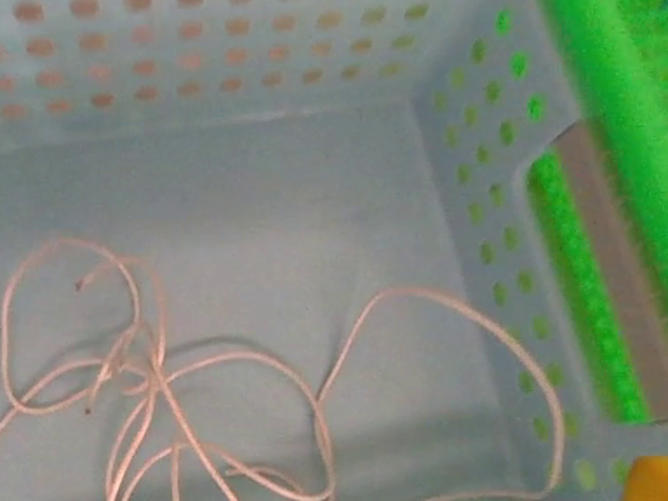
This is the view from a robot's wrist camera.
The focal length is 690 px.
Q: Can you tell how far pixel <37, 294> is from the camera in m? Format: JSON
A: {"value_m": 0.220}
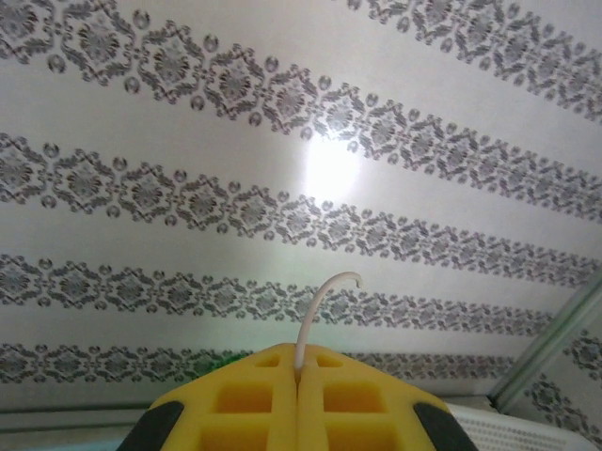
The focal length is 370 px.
Q: Can you tell how far pixel <359, 321> is from the camera in m? Format: JSON
A: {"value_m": 0.600}
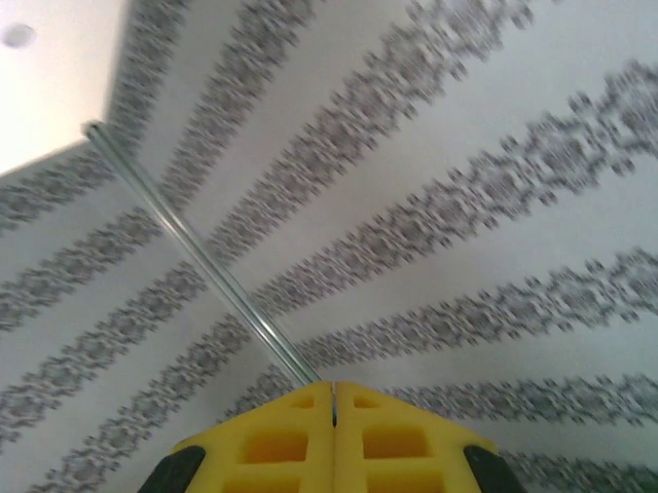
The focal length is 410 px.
Q: Can you tell how far pixel <399, 147> is from the camera in m? Format: JSON
A: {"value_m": 0.410}
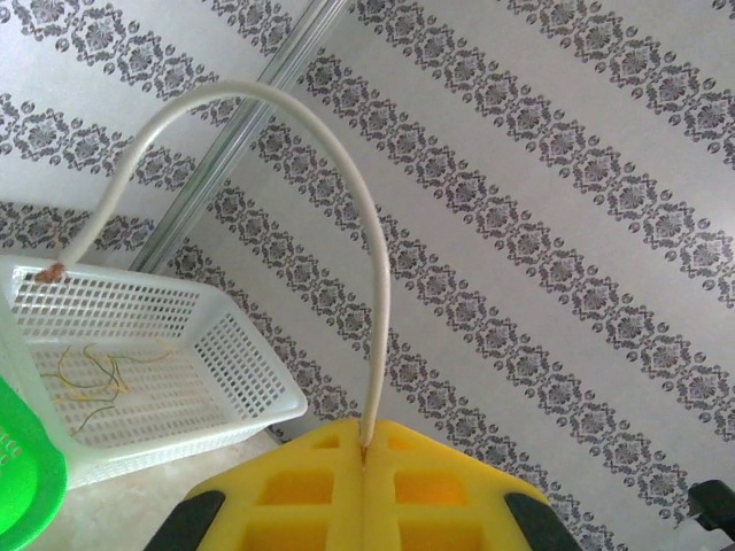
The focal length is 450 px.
Q: Can you tell how far pixel <373, 493> is from the camera in m? Format: JSON
A: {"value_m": 0.064}
